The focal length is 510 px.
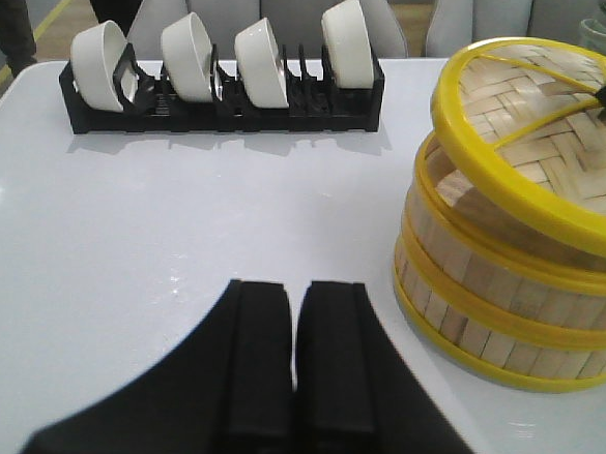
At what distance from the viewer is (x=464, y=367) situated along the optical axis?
1.391 feet

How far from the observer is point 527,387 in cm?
41.0

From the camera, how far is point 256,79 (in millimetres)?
622

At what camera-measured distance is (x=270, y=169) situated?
619 millimetres

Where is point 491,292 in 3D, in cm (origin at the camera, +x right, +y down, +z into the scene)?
(13.4, 4.6, 36.7)

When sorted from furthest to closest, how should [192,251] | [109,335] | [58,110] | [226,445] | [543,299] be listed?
[58,110] → [192,251] → [109,335] → [543,299] → [226,445]

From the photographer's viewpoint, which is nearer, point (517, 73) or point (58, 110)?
point (517, 73)

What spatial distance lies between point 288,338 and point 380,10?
0.89 m

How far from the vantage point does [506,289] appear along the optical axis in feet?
1.17

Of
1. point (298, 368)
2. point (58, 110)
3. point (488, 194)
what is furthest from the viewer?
point (58, 110)

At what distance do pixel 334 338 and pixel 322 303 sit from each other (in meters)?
0.01

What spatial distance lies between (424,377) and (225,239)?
9.15 inches

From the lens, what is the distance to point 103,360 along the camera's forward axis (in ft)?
1.36

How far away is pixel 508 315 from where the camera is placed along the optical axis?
371 millimetres

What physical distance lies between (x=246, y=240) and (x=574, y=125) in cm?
31.0

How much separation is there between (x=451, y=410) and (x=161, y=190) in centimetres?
37.6

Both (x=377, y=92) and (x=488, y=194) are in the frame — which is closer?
(x=488, y=194)

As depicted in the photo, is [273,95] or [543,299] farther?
[273,95]

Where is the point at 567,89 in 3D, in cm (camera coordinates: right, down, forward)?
(19.5, -10.2, 37.7)

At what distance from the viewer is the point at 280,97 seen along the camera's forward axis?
64.7 cm

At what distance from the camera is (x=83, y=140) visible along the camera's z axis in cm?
65.0

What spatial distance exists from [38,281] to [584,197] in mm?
451

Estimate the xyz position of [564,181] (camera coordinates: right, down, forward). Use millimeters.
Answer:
(165, -29, 324)
